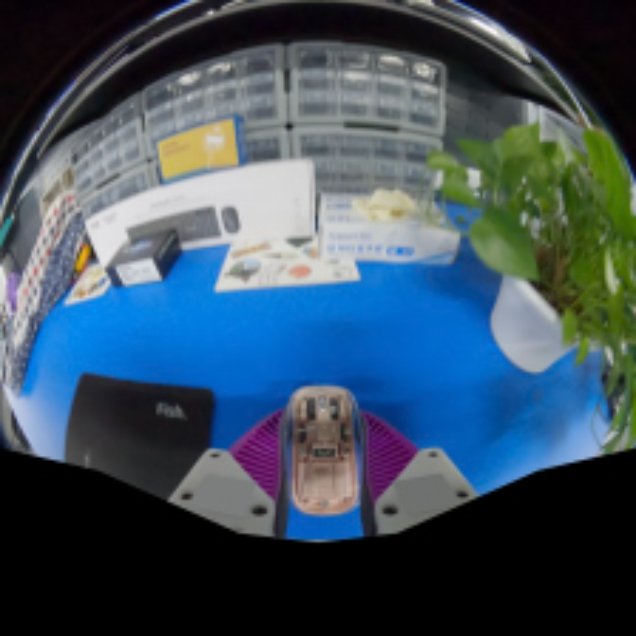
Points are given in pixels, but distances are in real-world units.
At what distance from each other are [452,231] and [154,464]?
1.630 ft

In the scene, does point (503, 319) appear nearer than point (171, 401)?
No

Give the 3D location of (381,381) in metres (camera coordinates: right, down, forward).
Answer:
(0.064, 0.066, 0.242)

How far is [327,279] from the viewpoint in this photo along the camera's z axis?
350 mm

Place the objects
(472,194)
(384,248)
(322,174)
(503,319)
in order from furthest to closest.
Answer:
1. (322,174)
2. (384,248)
3. (503,319)
4. (472,194)

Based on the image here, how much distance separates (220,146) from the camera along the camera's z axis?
0.295 m

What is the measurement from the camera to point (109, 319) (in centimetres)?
31.4

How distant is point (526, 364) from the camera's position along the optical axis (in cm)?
22.1

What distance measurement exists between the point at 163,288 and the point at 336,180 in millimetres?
367

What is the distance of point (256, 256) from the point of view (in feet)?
1.298

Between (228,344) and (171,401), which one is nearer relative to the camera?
(171,401)

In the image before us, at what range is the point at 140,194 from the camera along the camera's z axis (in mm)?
341

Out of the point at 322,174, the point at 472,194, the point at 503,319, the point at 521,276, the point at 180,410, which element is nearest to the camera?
the point at 521,276

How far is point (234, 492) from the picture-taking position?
0.234 ft

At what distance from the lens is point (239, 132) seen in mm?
287

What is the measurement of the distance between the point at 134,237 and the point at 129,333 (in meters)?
0.237

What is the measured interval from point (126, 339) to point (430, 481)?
391 millimetres

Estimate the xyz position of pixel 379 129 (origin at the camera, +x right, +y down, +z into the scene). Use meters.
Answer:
(0.108, -0.335, 0.337)

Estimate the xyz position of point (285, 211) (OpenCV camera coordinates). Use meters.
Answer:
(-0.056, -0.178, 0.391)

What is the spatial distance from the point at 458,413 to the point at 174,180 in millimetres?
525

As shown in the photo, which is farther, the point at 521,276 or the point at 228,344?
the point at 228,344

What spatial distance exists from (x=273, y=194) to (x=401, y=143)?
257 mm

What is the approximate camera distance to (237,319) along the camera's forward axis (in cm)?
30.4
